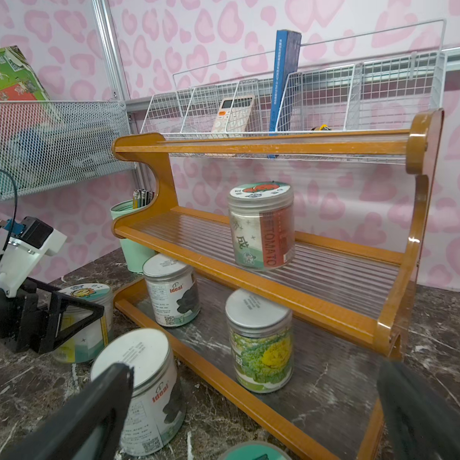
What's the left-right separation from the fingertips to the white-lidded jar seen at (168, 275)? Use inches.
=> Approximately 5.4 inches left.
How far is the white-lid jar seen at (260, 321) beyond where the jaws currently end, along the gripper axis? Use inches.
=> 6.3 inches from the fingertips.
